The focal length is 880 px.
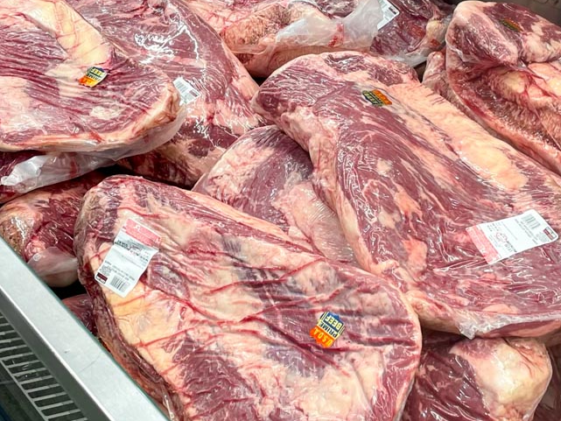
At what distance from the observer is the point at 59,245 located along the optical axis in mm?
2074

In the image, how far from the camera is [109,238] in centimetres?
171

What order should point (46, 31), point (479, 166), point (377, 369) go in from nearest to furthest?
point (377, 369)
point (479, 166)
point (46, 31)

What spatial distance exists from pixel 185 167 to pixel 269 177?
14.6 inches

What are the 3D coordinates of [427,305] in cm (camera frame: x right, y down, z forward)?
(26, 17, 157)

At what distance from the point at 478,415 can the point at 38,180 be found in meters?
1.21

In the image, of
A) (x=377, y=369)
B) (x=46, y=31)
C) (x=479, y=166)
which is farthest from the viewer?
(x=46, y=31)

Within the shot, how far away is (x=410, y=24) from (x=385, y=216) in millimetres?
1089

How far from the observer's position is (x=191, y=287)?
65.6 inches

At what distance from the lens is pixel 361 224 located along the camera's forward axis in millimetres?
1697

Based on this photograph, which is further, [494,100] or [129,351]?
[494,100]

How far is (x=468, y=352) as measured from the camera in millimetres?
1567

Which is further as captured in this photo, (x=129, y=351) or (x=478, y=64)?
(x=478, y=64)

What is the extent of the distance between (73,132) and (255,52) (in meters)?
0.69

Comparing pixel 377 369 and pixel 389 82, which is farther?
pixel 389 82

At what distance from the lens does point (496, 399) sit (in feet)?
4.95

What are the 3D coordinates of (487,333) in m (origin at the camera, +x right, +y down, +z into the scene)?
(0.37, 0.22, 1.55)

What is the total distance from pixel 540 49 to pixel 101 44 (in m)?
1.12

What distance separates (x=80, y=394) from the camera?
3.97 feet

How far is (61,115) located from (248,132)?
43cm

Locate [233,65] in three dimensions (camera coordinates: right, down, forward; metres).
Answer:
(-0.13, -0.40, 2.48)

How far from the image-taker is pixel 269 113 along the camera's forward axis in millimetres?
2027

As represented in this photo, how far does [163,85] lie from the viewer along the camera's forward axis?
2176 millimetres
